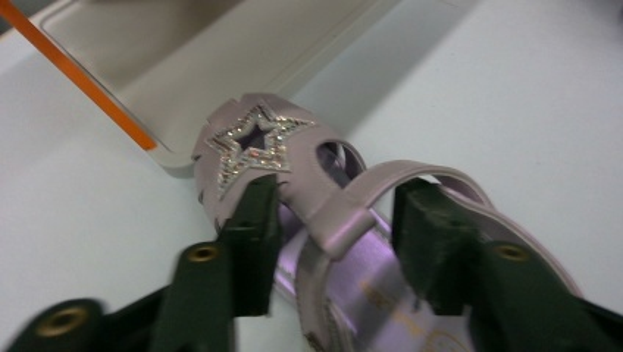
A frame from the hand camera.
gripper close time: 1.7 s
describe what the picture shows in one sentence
A pale purple sandal with a sparkly star on the toe sits on a white surface between two dark gripper fingers, next to a light-coloured tray or bin with an orange edge.
please estimate depth for the sandal at pixel (323, 213)
In inches, please. No need to be exact.
About 3 inches.
Which one is closer up, point (570, 217) or point (371, 19)?
Point (570, 217).
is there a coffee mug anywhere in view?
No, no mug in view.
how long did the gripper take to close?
1.7 s
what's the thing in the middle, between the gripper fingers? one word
Sandal
